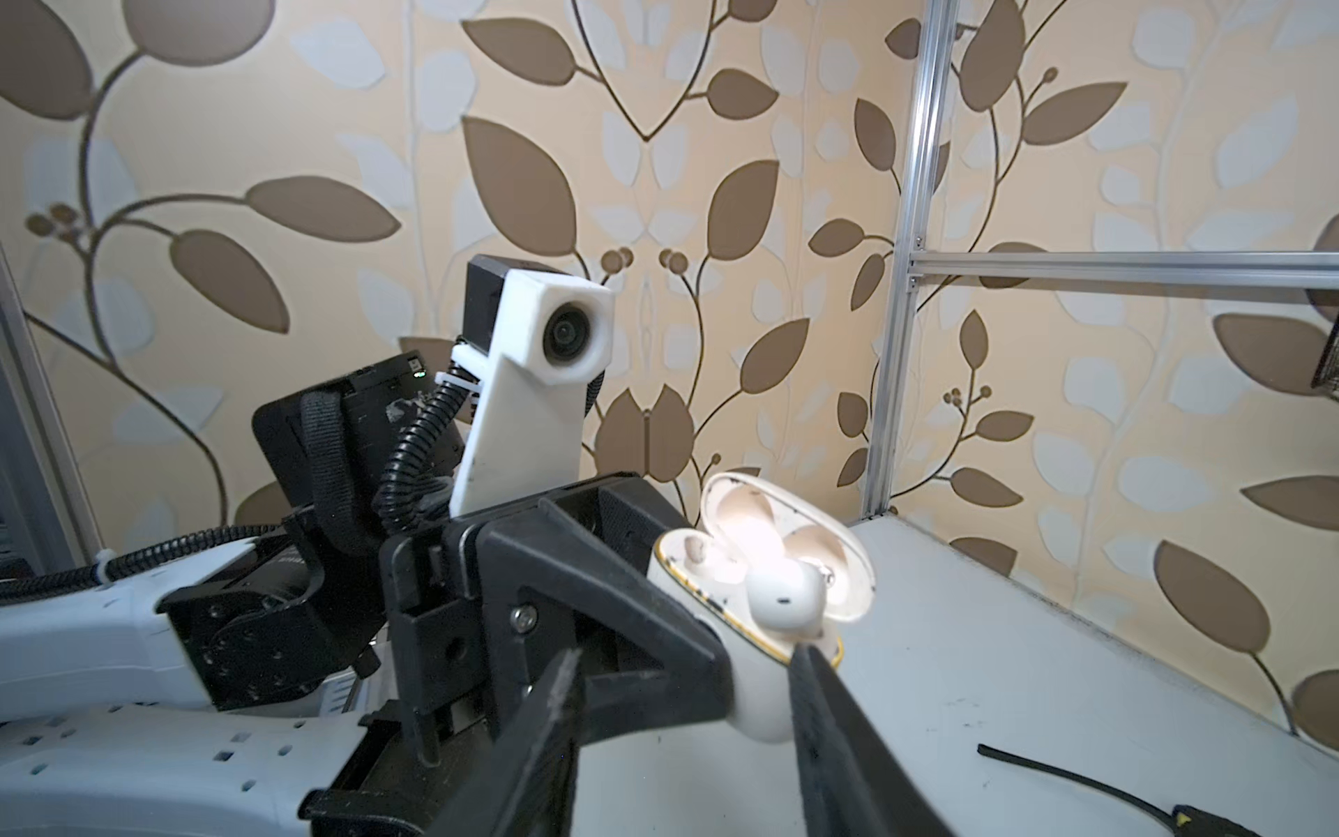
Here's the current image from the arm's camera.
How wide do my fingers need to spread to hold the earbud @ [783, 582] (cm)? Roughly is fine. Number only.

2

